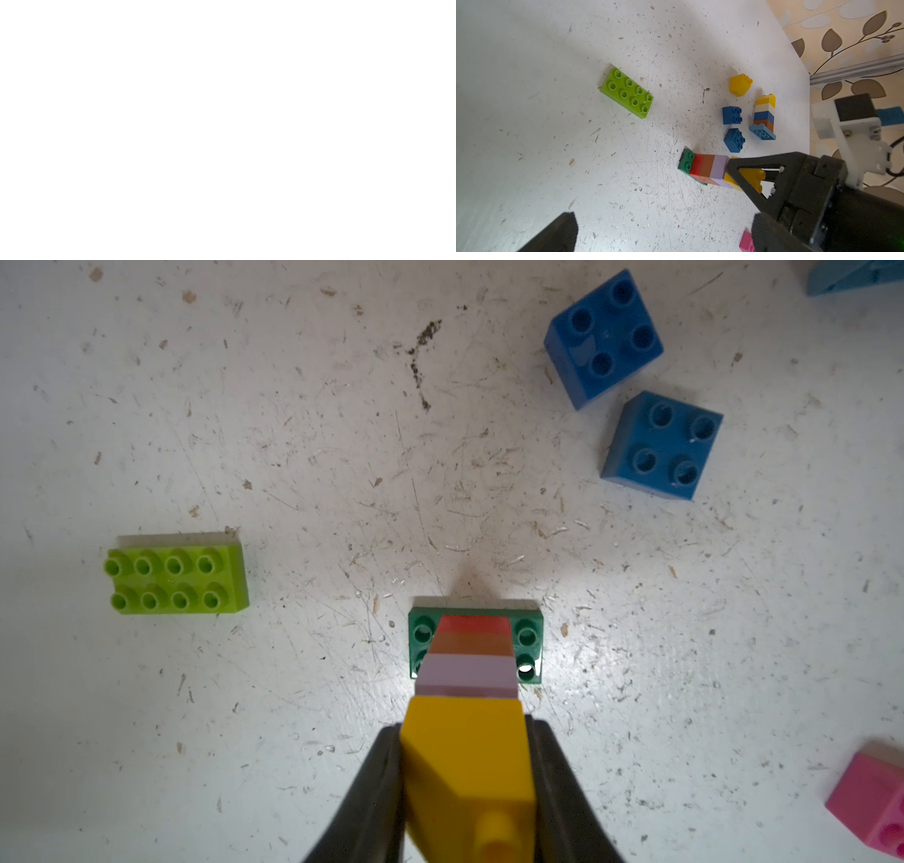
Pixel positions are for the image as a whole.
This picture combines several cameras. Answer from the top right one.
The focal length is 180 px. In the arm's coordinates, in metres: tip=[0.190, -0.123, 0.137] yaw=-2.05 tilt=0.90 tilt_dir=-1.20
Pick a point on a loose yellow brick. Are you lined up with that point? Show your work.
Loose yellow brick: pixel (740, 84)
Spot straight below the gripper: (586, 186)
Offset right in the picture ~ 0.276 m
Offset up in the picture ~ 0.156 m
Picture right, in the arm's axes = (cos(yaw), sin(yaw)) = (cos(-2.05), sin(-2.05)) = (-0.461, -0.887)
Picture up, in the arm's axes = (-sin(yaw), cos(yaw)) = (0.887, -0.461)
Move = offset right * picture right + offset up * picture up = 0.276 * (-0.461, -0.887) + 0.156 * (0.887, -0.461) = (0.011, -0.317) m
Goal = tip + move = (0.190, -0.123) + (0.011, -0.317) = (0.201, -0.440) m
Distance to move = sqrt(0.011**2 + (-0.317)**2) = 0.317 m
Lined up (within 0.02 m)? 0.317 >= 0.02, so no
